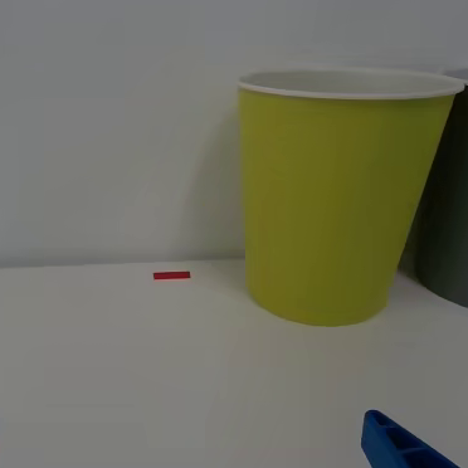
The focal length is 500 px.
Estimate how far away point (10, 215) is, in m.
0.61
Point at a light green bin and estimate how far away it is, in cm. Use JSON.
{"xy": [337, 200], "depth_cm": 42.6}
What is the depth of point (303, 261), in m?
0.47
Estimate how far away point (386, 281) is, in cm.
50.0
